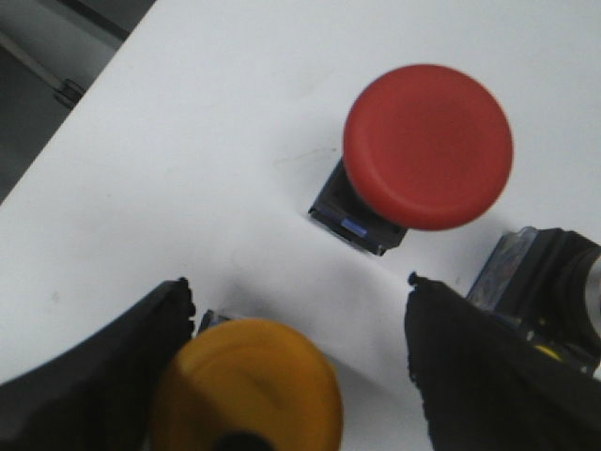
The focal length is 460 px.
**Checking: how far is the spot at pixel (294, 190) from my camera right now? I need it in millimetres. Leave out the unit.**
174

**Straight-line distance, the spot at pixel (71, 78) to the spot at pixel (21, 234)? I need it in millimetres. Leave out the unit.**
866

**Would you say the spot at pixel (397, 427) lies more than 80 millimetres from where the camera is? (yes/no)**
Yes

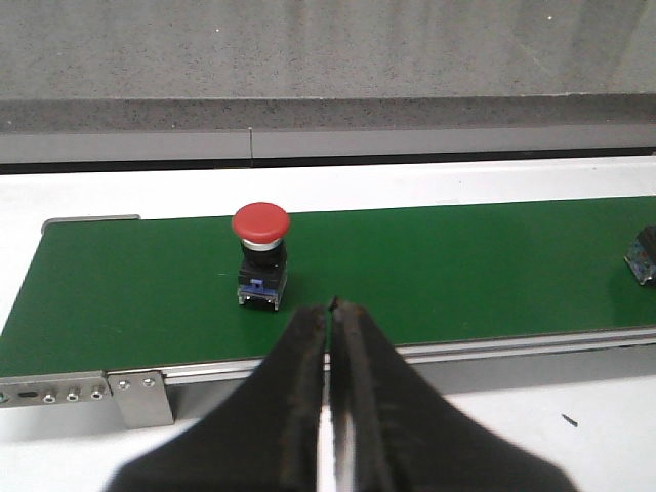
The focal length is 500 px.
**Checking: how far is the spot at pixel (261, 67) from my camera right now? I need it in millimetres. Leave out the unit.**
603

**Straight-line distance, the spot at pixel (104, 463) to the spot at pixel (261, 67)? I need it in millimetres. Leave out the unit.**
441

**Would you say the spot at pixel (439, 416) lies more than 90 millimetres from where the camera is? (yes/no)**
No

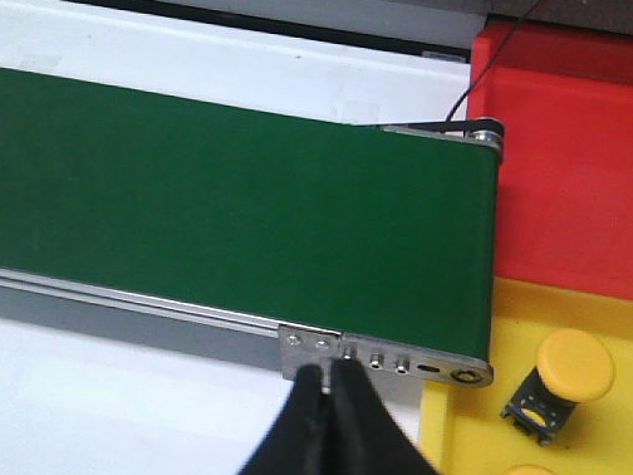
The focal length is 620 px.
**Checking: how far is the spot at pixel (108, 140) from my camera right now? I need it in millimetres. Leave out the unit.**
396

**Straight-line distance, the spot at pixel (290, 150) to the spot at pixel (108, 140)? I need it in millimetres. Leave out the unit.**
115

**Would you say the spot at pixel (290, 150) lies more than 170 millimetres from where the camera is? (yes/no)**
Yes

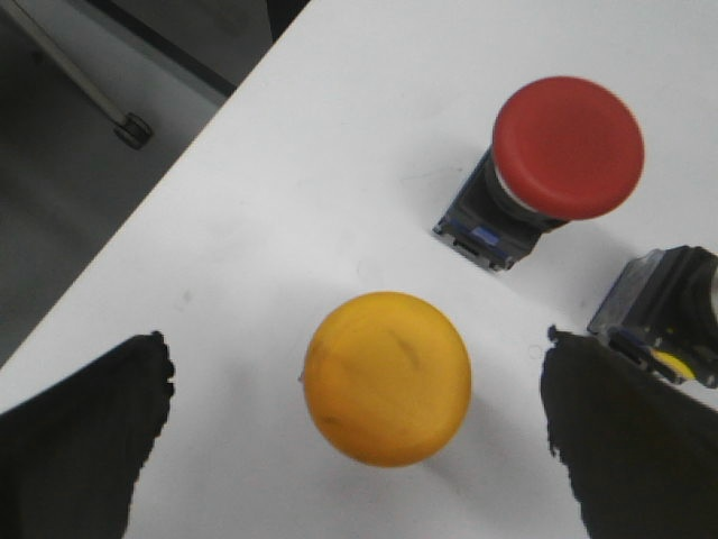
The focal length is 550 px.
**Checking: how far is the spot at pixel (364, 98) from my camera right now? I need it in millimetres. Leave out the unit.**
218

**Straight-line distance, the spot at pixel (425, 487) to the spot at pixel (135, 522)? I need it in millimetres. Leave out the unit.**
96

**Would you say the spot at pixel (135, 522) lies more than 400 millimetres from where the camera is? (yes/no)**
No

